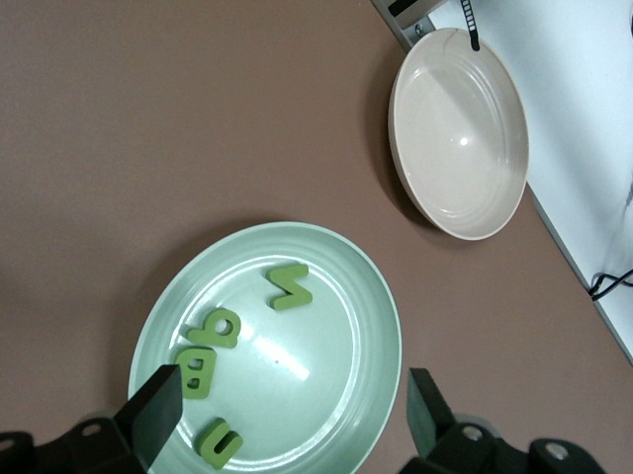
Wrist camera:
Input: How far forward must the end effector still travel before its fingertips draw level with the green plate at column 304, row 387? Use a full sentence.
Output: The forward distance from the fingertips along the approach axis to the green plate at column 304, row 387 is 119 mm.
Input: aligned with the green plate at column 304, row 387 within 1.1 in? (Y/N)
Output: N
